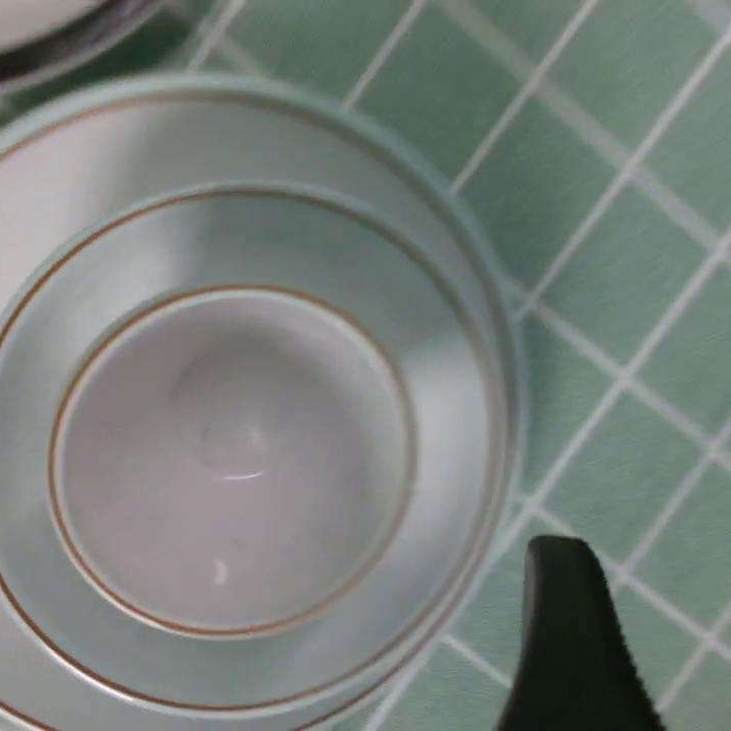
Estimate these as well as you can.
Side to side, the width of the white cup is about 4.0 in.
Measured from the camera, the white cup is 10.4 in away.
